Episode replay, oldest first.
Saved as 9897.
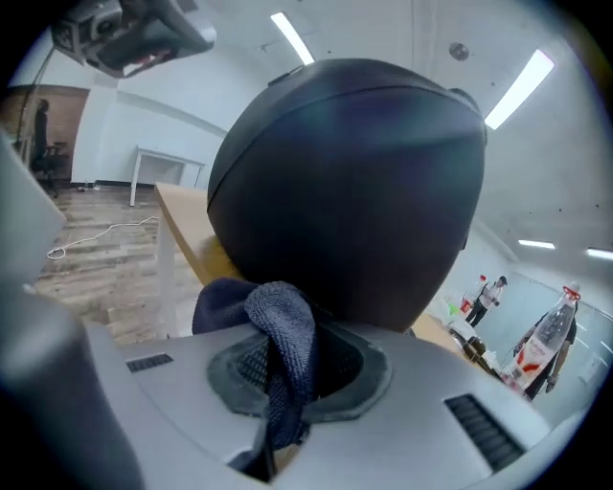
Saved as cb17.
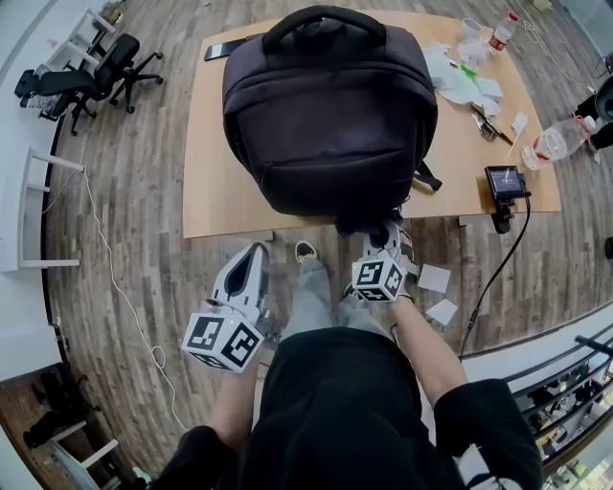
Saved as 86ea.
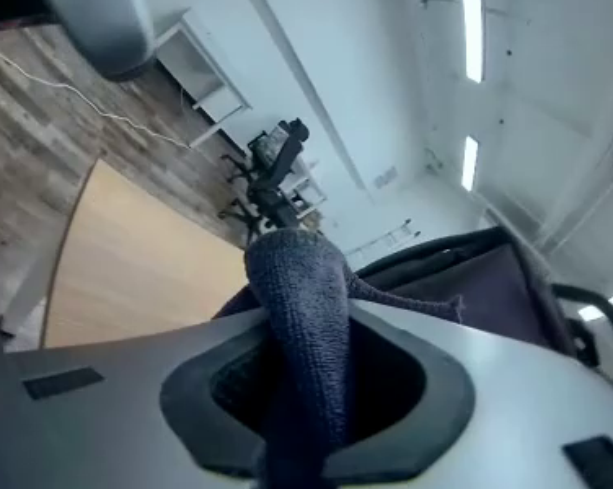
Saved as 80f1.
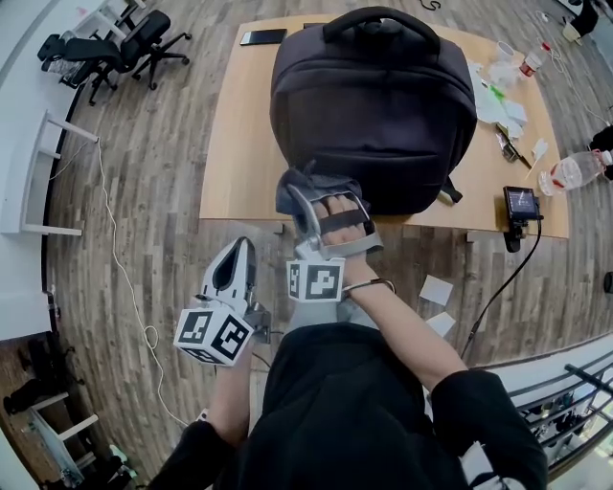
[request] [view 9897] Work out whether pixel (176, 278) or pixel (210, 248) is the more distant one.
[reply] It would be pixel (176, 278).
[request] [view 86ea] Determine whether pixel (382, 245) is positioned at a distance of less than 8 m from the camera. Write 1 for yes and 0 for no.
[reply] 1
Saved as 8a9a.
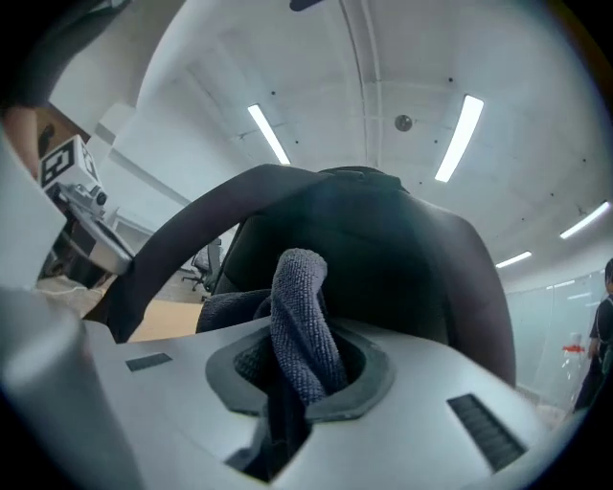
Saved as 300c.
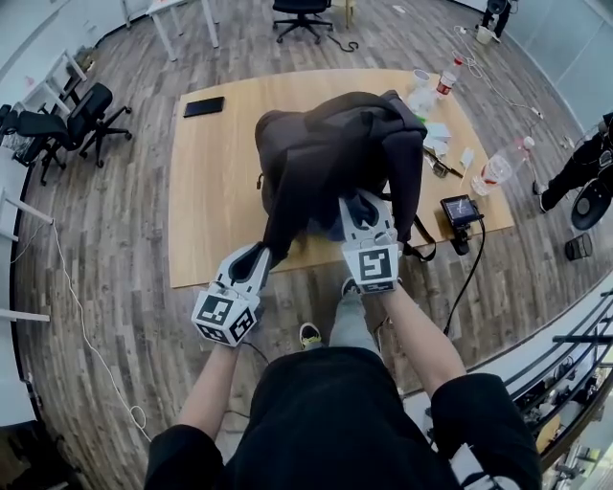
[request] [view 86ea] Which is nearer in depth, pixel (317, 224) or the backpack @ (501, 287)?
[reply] The closer one is the backpack @ (501, 287).
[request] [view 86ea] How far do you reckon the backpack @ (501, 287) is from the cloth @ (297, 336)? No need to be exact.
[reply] Somewhere around 0.14 m.
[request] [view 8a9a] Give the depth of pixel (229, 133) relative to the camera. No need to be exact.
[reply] It's roughly 2.59 m from the lens.
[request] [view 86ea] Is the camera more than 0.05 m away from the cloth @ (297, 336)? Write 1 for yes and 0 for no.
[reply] 1
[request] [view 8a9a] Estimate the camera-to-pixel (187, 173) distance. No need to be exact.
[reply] Roughly 2.24 m.
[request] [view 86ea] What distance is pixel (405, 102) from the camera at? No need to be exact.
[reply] Approximately 3.43 m.
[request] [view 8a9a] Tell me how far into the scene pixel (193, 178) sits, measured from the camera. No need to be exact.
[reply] 2.38 m, roughly.
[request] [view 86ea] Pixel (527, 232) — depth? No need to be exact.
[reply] Pixel (527, 232) sits about 3.47 m away.
